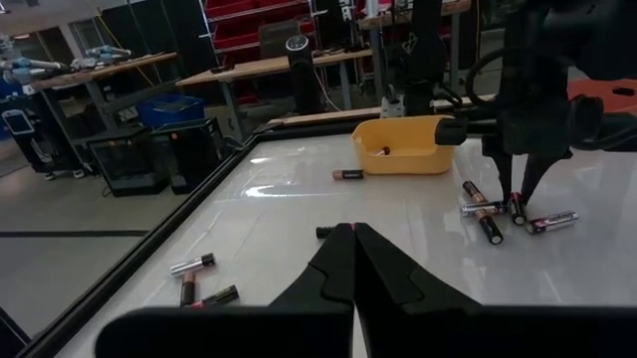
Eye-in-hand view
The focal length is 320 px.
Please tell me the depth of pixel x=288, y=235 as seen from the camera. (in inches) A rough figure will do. 16 in
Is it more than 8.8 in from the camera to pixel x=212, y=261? Yes
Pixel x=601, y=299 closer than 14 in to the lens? Yes
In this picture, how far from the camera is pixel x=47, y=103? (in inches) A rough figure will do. 121 in
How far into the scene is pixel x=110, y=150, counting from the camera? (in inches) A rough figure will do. 104 in
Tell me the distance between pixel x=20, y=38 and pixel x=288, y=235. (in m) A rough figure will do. 5.75 m
